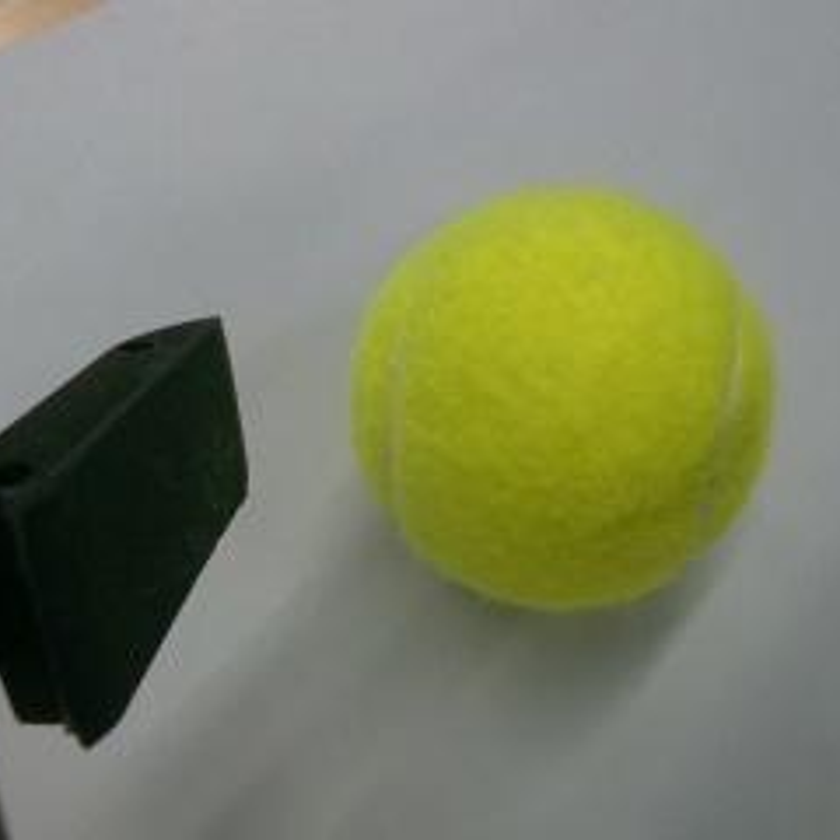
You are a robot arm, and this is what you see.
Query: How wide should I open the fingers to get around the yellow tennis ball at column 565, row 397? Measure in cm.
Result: Side to side, the width of the yellow tennis ball at column 565, row 397 is about 6.1 cm.
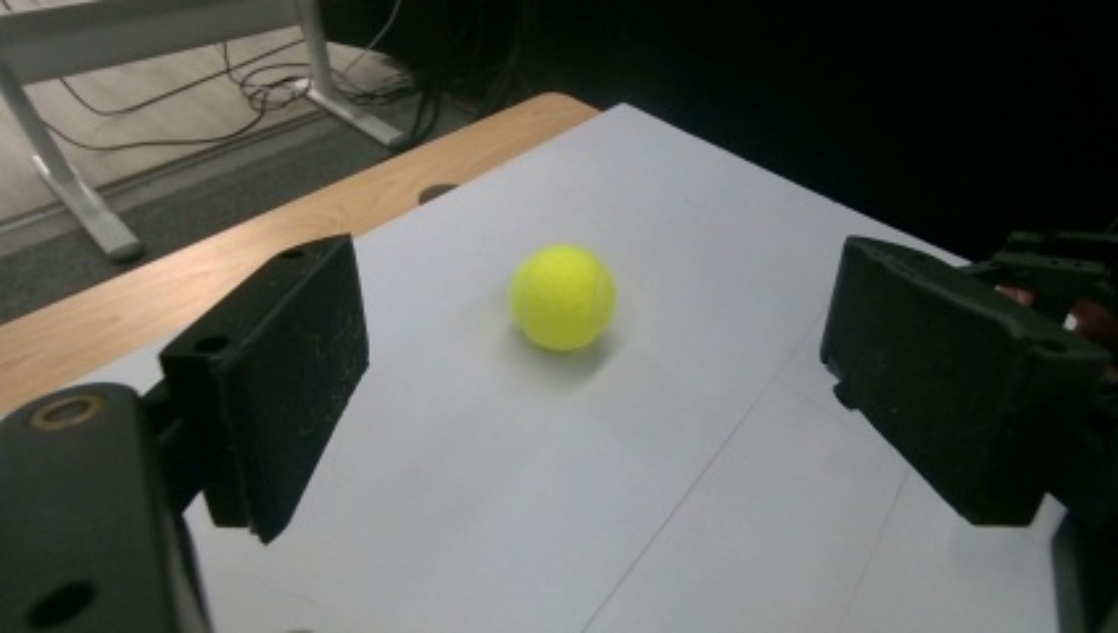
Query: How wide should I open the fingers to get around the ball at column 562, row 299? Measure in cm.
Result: Side to side, the width of the ball at column 562, row 299 is about 6.5 cm.
